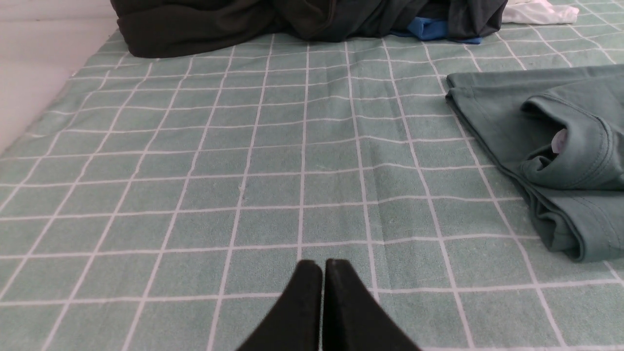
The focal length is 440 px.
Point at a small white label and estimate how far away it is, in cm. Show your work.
Pixel: (557, 143)
Endpoints: (554, 152), (564, 128)
Size in the image = √((564 − 554)² + (152 − 128)²) = 26 px
True size ≈ 1.7 cm
Distance = focal length × true size / size in the image = 440 × 1.7 / 26 = 28.8 cm
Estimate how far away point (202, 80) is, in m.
0.51
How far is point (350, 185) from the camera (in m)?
0.34
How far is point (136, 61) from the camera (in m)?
0.56
